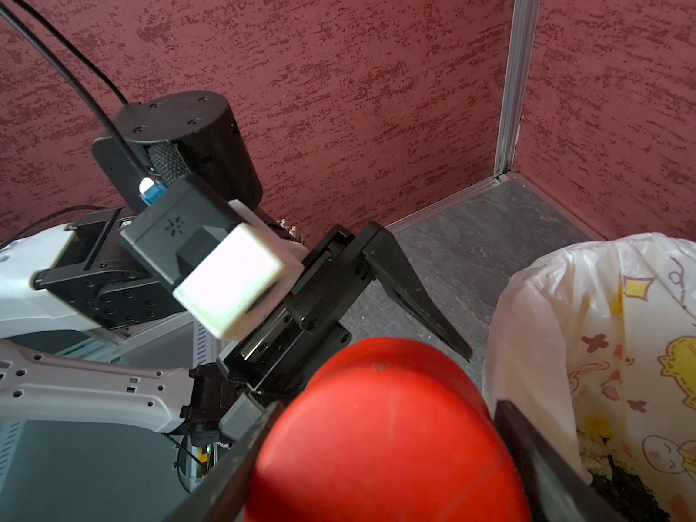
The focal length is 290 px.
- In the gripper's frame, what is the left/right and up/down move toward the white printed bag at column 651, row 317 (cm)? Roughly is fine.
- 22 centimetres right, 6 centimetres down
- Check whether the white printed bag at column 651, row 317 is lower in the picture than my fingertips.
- no
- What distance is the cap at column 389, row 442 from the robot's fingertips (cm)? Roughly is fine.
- 3 centimetres
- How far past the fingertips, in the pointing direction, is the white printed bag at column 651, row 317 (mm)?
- 134 millimetres
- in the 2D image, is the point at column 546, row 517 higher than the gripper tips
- no
